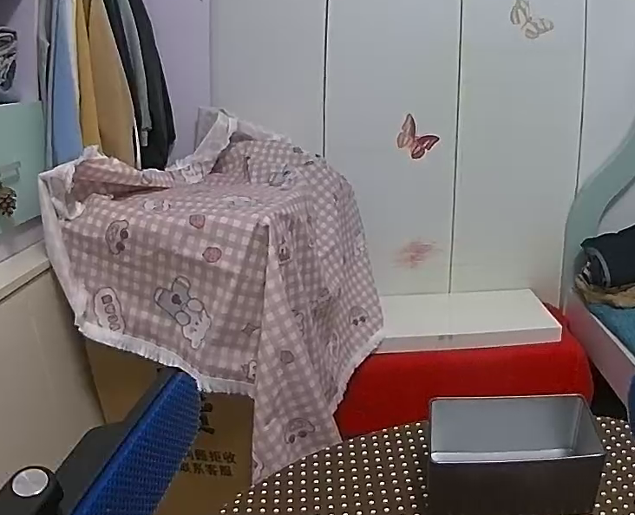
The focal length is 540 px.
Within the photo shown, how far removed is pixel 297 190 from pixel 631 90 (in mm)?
1128

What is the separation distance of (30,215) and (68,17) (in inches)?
16.52

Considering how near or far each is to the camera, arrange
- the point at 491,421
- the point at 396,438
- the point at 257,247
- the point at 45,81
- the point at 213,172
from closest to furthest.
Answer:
the point at 491,421
the point at 396,438
the point at 257,247
the point at 45,81
the point at 213,172

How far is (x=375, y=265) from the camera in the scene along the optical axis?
167.3 cm

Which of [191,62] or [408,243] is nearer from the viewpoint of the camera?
[191,62]

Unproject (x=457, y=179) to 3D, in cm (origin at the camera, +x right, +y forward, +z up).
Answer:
(42.1, 157.3, 23.4)

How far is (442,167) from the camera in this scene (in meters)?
1.565

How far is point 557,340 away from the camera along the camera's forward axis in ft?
4.473

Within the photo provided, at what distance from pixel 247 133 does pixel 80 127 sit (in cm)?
53.4

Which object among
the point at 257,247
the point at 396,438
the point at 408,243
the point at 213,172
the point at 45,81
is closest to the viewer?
the point at 396,438

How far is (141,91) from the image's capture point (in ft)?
4.288

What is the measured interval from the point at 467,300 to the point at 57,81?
4.207 feet

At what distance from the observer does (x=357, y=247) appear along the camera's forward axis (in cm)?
148.5

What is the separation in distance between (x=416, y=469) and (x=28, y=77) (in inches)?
41.68

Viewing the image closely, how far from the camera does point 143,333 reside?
952mm

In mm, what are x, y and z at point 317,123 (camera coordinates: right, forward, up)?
(-4, 1556, 393)

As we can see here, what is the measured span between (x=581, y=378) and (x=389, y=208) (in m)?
0.764

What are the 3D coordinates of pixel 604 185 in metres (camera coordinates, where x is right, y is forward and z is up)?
(0.893, 1.504, 0.220)

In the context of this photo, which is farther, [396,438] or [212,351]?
[212,351]

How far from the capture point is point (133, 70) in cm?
126.9

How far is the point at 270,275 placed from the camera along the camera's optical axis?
0.887 meters

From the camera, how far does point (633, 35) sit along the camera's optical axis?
1.364 metres

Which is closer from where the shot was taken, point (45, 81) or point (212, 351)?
point (212, 351)
